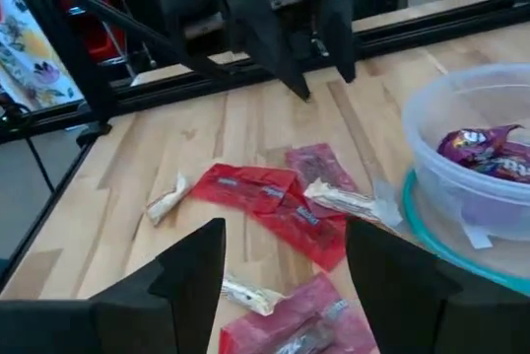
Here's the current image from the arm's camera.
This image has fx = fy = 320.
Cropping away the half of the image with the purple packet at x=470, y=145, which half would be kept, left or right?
left
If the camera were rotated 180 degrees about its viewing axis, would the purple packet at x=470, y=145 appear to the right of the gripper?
no
